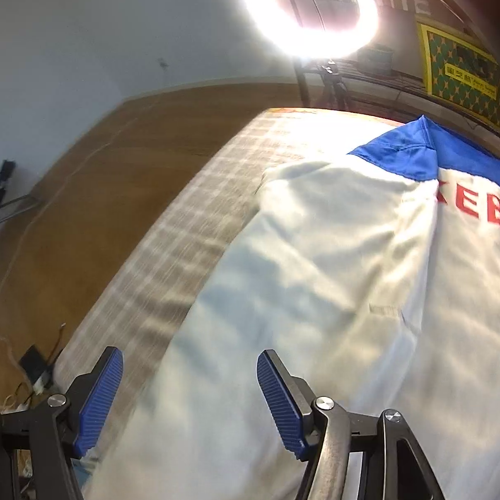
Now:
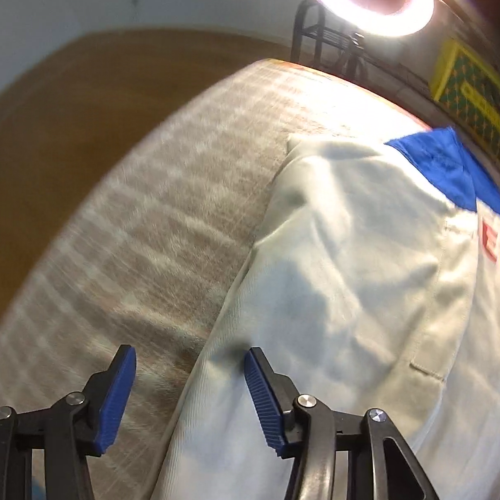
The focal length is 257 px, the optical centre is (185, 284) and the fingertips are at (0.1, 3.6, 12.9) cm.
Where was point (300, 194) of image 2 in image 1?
[259, 207]
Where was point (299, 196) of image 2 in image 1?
[258, 208]
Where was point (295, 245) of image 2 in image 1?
[248, 235]
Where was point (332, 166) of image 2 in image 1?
[290, 183]
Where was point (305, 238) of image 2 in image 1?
[256, 229]
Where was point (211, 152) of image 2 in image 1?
[222, 195]
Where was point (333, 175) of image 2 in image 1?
[290, 189]
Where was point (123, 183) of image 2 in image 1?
[167, 224]
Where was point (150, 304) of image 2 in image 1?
[183, 292]
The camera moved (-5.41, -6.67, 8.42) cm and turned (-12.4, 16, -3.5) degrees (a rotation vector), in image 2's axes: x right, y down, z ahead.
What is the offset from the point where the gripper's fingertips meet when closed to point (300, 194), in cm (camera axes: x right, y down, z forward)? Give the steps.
Match in image 1: (259, 207)
Lens distortion: large, but it mostly cancels out here
Without the rotation = (259, 207) rotated by (12.4, -16, 3.5) degrees = (195, 149)
Disparity in x = 195 - 300 = -105 px
Pixels from centre = 195 - 185 = 10 px
Depth = (focal length * move right - pixels from centre * move ahead) / disparity = (257 * (-5.41) - 10 * 8.42) / (-105) = (-1390.37 - 84.2) / (-105) = -1474.57 / (-105) = 14.0 cm
Right of the camera ~ 7.1 cm
Down from the camera ~ -5.6 cm
From the fingertips = (right, down, depth) - fingertips = (7.1, -5.6, 14.0) - (0.1, 3.6, 12.9) = (7.0, -9.2, 1.1) cm
Is that point where the fingertips would close? no
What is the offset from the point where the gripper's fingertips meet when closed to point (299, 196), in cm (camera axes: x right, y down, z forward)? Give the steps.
Match in image 1: (258, 208)
Lens distortion: large, but it mostly cancels out here
Without the rotation = (258, 208) rotated by (12.4, -16, 3.5) degrees = (194, 150)
Disparity in x = 194 - 299 = -105 px
Pixels from centre = 194 - 185 = 9 px
Depth = (focal length * move right - pixels from centre * move ahead) / disparity = (257 * (-5.41) - 9 * 8.42) / (-105) = (-1390.37 - 75.78) / (-105) = -1466.15 / (-105) = 14.0 cm
Right of the camera ~ 7.0 cm
Down from the camera ~ -5.4 cm
From the fingertips = (right, down, depth) - fingertips = (7.0, -5.4, 14.0) - (0.1, 3.6, 12.9) = (6.9, -9.0, 1.1) cm
Is that point where the fingertips would close? no
